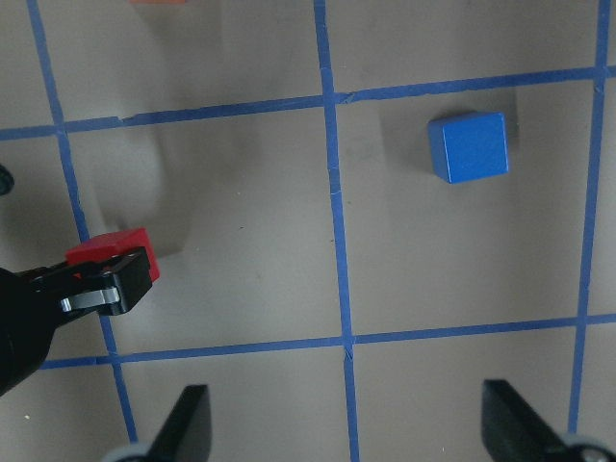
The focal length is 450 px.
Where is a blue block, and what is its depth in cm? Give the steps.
Pixel: (469, 141)
Edges: (431, 152), (505, 142)
Size in pixels = sqrt((505 - 431)^2 + (152 - 142)^2) = 75 px
Physical size ≈ 6.2 cm
Distance = focal length * physical size / size in pixels = 450 * 6.2 / 75 = 37.2 cm
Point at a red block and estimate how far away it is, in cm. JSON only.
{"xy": [101, 247], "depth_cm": 34.4}
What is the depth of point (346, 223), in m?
0.430
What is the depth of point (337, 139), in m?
0.409
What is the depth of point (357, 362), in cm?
47.0
